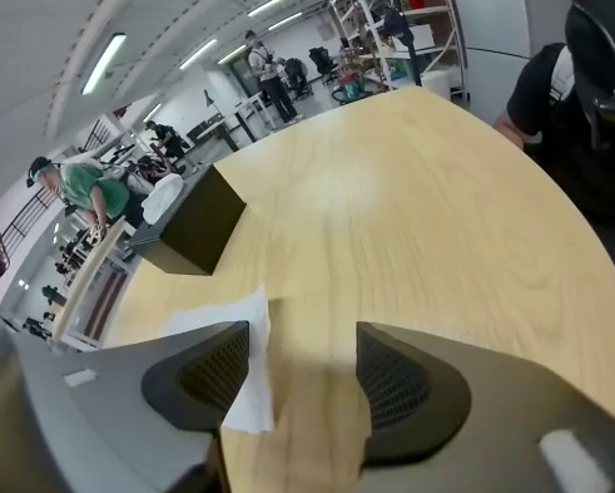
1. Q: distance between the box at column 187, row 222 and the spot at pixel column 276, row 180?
about 14 centimetres
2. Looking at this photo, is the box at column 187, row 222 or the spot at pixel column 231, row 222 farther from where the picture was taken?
the spot at pixel column 231, row 222
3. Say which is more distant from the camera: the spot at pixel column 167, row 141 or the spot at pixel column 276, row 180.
the spot at pixel column 167, row 141
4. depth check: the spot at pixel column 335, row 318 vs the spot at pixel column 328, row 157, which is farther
the spot at pixel column 328, row 157
